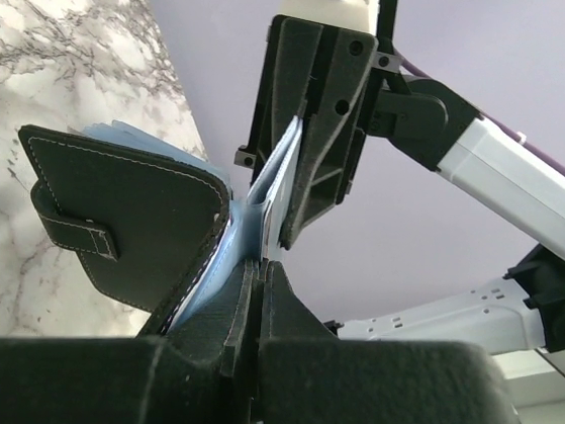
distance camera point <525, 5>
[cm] Roughly 55.8cm.
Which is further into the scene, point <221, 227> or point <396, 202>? Point <396, 202>.
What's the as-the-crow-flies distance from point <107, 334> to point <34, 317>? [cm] Roughly 6.7cm.
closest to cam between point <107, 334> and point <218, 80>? Point <107, 334>.
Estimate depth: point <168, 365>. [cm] Roughly 3.7cm.
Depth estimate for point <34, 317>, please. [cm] Roughly 23.1cm.
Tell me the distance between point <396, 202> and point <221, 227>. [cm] Roughly 60.2cm.
